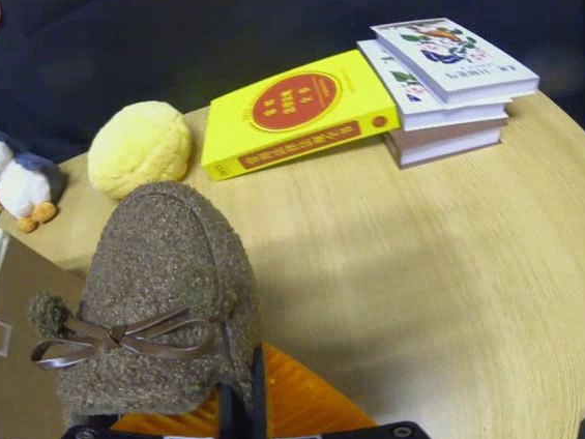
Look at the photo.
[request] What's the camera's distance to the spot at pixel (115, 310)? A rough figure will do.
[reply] 12cm
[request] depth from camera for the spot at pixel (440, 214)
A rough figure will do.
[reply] 35cm
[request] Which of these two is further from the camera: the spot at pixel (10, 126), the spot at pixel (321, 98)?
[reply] The spot at pixel (10, 126)
